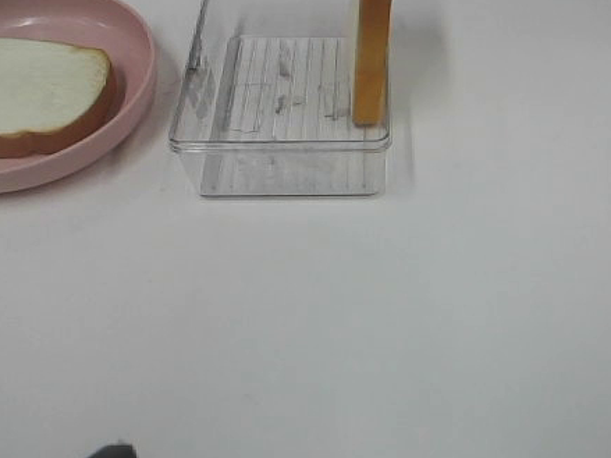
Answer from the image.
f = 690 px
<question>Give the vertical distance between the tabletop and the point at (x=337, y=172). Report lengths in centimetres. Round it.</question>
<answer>2 cm</answer>
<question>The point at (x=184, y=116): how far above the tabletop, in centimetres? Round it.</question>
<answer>4 cm</answer>
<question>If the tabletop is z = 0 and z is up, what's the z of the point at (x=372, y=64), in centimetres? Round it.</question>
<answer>5 cm</answer>
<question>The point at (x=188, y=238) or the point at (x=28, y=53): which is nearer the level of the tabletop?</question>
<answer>the point at (x=188, y=238)</answer>
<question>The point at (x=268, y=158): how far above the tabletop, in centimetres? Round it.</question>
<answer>4 cm</answer>
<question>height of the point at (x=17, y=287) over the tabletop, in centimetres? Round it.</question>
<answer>0 cm</answer>
